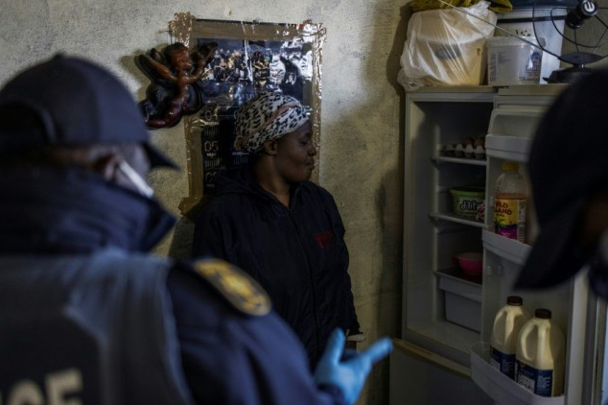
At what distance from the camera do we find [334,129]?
2.67 meters

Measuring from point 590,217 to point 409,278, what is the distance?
1922 mm

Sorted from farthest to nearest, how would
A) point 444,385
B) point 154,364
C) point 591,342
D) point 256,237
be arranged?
1. point 444,385
2. point 256,237
3. point 591,342
4. point 154,364

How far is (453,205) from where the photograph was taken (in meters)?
2.77

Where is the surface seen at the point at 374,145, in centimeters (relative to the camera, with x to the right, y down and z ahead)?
(28, -23, 279)

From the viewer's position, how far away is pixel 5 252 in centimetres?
89

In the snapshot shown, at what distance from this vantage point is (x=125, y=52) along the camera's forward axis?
219 centimetres

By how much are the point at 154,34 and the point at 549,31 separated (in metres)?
1.38

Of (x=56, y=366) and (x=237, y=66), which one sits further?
(x=237, y=66)

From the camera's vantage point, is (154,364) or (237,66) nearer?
(154,364)

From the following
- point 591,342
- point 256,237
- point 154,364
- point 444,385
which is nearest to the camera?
point 154,364

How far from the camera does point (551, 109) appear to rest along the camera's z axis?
907mm

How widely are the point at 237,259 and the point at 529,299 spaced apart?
35.1 inches

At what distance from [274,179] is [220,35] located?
52 centimetres

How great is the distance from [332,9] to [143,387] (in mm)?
2010

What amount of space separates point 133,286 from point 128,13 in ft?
5.04

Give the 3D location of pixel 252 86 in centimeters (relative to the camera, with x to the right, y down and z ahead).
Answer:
(-18, -40, 244)

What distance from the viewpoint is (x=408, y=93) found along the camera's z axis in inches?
107

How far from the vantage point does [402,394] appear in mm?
2834

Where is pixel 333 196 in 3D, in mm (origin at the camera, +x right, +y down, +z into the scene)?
(113, -24, 2715)

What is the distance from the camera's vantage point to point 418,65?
2.63 meters

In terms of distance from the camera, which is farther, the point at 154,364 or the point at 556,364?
the point at 556,364

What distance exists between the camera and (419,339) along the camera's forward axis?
278cm
